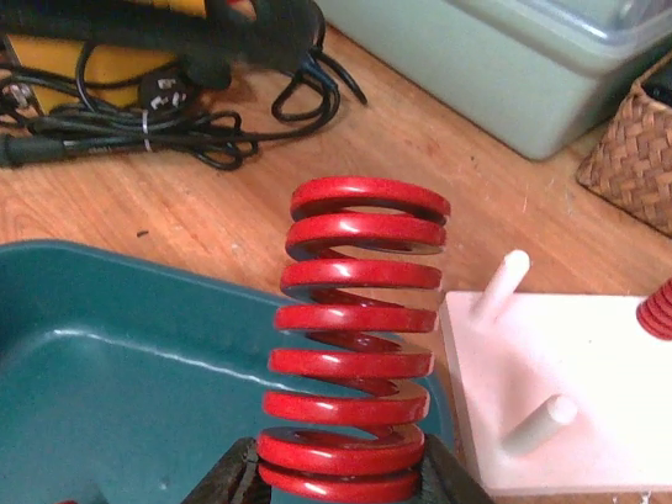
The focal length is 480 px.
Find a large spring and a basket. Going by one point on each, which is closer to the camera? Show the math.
Large spring: at (322, 465), depth ≈ 7.6 cm
Basket: at (662, 165), depth ≈ 34.0 cm
Compare the depths: 7.6 < 34.0
Closer: large spring
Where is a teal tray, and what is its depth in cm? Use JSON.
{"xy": [106, 375], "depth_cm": 26.3}
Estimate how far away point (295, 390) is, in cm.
26.6
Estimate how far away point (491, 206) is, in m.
0.375
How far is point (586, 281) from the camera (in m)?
0.341
